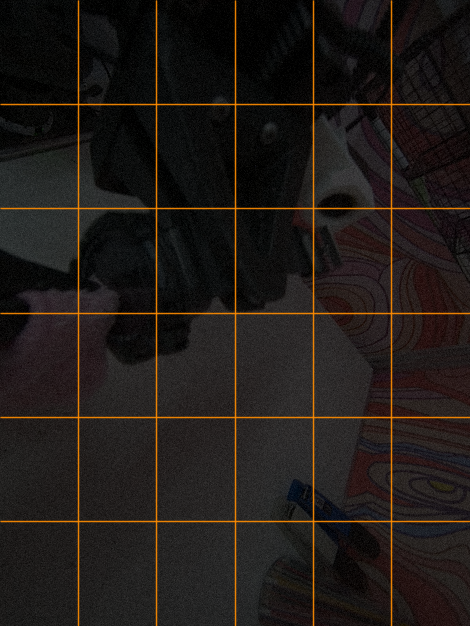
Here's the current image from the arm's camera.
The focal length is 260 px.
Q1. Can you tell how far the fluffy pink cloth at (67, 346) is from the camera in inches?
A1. 2.7 in

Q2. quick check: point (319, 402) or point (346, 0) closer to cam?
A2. point (346, 0)

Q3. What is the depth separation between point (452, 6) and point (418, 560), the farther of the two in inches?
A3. 4.2 in

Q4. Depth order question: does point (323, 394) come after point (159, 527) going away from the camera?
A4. yes

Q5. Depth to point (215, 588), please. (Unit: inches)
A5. 12.8 in

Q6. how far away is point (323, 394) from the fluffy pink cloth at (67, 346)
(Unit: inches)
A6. 21.4 in

